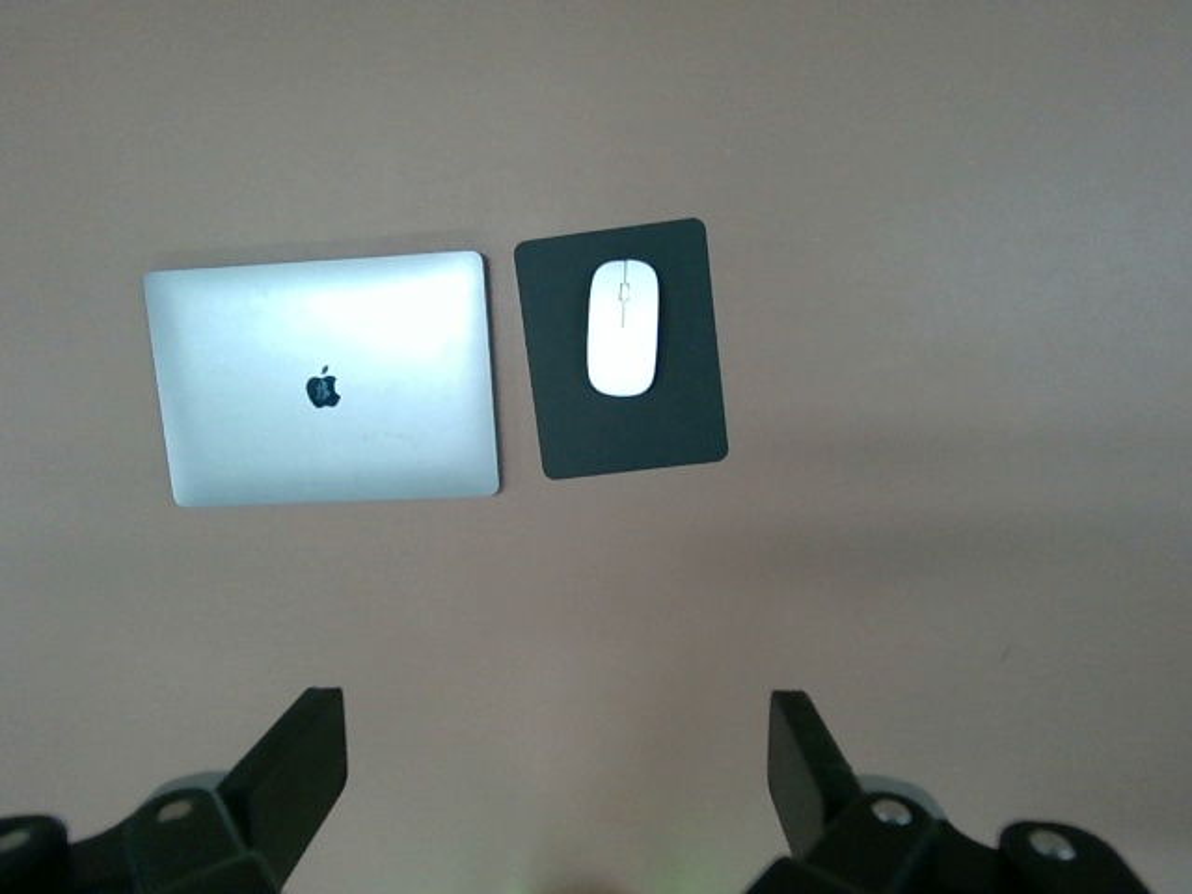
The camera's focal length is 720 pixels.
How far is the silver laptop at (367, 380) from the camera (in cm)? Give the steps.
Physical span ≈ 30.3 cm
Edge pixels: (159, 394), (490, 372)
Apparent span = √((490 − 159)² + (394 − 372)²) = 332 px
Depth = focal length × physical span / apparent span = 720 × 30.3 / 332 = 65.7 cm
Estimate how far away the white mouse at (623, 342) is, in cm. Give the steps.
Physical span ≈ 11.3 cm
Edge pixels: (623, 259), (623, 395)
Apparent span = 395 − 259 = 136 px
Depth = focal length × physical span / apparent span = 720 × 11.3 / 136 = 59.8 cm
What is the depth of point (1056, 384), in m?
0.612
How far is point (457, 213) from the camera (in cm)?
61.5
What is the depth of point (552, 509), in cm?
64.9
